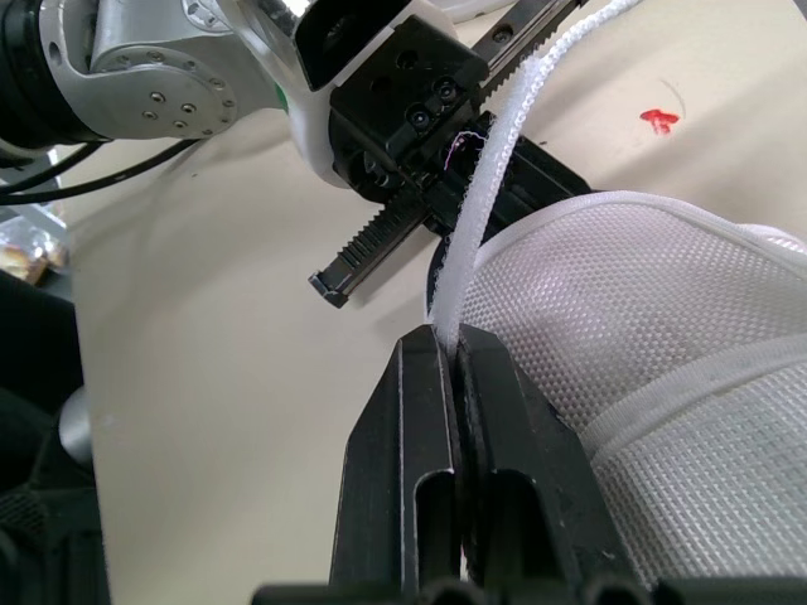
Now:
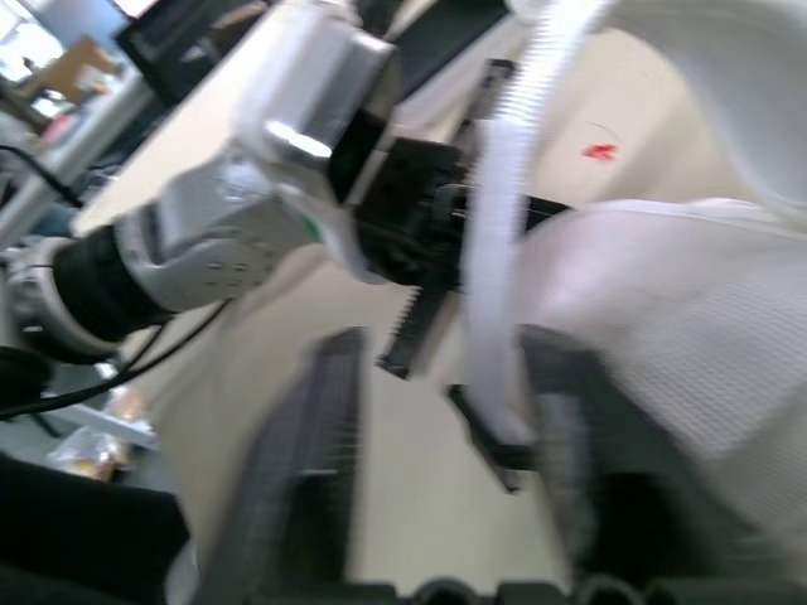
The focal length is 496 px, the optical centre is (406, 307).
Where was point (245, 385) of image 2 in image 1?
[176, 247]
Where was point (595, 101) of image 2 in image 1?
[675, 53]
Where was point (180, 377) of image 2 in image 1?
[108, 213]
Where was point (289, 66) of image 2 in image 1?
out of view
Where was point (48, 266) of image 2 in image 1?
out of view
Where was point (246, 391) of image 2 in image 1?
[175, 255]
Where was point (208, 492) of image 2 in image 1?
[105, 352]
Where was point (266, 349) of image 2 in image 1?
[210, 215]
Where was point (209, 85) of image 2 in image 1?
out of view
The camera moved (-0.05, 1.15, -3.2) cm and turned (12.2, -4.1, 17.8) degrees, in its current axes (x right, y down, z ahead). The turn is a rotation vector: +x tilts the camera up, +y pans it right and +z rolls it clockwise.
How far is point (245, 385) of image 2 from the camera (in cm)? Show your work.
Same point in image 1: (176, 247)
Lens distortion: small
Corrected for the turn = (176, 247) rotated by (-12.2, 4.1, -17.8) degrees = (224, 418)
Parallax in y = 418 - 385 = 33 px
Pixels from centre = 418 - 307 = 111 px
Depth = (focal length × move down - pixels from centre × move ahead) / parallax = (496 × 1.15 - 111 × (-3.2)) / 33 = (570.4 - (-355.2)) / 33 = 925.6 / 33 = 28.0 cm
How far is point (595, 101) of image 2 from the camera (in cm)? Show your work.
Same point in image 1: (675, 53)
Lens distortion: small
Corrected for the turn = (675, 53) rotated by (-12.2, 4.1, -17.8) degrees = (623, 99)
Parallax in x = 623 - 595 = 28 px
Pixels from centre = 623 - 406 = 217 px
Depth = (focal length × move right - pixels from centre × move ahead) / parallax = (496 × (-0.05) - 217 × (-3.2)) / 28 = (-24.8 - (-694.4)) / 28 = 669.6 / 28 = 23.9 cm
